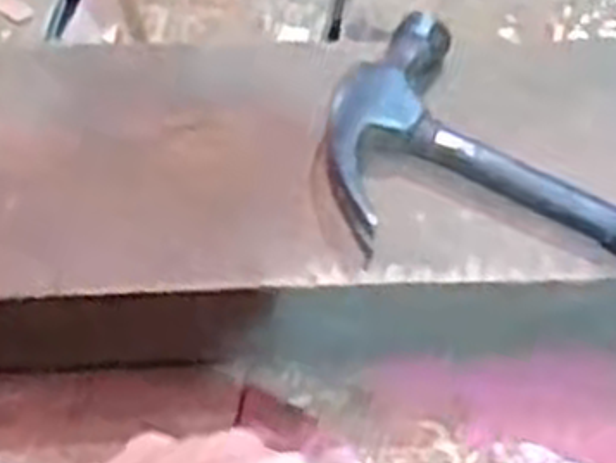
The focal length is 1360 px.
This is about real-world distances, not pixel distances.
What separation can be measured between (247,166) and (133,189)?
5.4 centimetres

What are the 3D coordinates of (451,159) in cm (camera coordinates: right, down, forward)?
(6.8, -3.4, 63.8)

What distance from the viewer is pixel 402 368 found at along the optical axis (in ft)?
2.288

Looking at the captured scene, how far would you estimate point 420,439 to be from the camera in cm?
67.8

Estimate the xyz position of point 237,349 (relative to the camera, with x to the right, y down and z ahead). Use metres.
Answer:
(-0.035, 0.058, 0.680)

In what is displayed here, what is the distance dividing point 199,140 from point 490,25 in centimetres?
25.6

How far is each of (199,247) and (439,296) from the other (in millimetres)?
135

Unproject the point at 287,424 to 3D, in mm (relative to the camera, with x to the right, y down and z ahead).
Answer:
(-10, 96, 689)

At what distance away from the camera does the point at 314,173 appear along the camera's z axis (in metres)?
0.645

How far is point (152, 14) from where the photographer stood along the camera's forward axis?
76.4 cm

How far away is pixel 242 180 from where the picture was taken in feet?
2.116

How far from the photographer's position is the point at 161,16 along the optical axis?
765 mm

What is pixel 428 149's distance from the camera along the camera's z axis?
2.094 ft

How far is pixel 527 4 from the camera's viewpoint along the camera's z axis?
2.748 ft

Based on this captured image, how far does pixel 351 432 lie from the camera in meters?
0.696

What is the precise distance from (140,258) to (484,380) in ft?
0.629
